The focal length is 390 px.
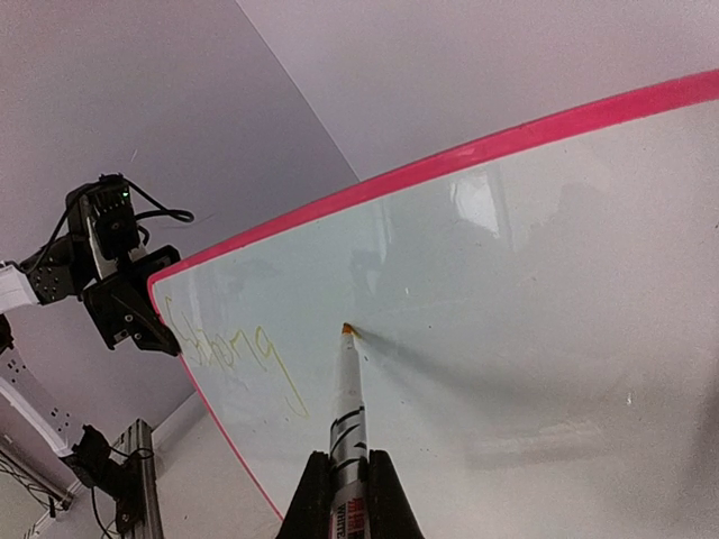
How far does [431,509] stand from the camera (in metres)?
0.068

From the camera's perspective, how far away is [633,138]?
0.065 metres

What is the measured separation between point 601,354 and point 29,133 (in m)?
0.892

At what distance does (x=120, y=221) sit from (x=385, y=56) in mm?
495

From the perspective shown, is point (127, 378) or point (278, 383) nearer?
point (278, 383)

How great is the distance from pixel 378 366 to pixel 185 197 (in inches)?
28.25

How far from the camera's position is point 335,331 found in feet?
0.498

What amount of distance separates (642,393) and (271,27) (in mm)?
885

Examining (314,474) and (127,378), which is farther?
(127,378)

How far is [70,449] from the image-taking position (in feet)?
1.523

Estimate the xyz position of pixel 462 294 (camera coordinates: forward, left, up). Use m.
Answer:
(0.110, -0.032, -0.007)

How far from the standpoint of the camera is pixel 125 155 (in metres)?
0.664

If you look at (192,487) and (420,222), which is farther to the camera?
(192,487)

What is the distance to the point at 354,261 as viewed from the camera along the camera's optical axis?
0.429ft

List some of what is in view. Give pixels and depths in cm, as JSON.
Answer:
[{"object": "white marker", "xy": [348, 393], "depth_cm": 11.5}]

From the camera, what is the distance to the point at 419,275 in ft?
0.382

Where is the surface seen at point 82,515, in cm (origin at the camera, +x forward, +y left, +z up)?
(56.8, 57.0, -52.1)

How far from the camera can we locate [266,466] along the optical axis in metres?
0.266
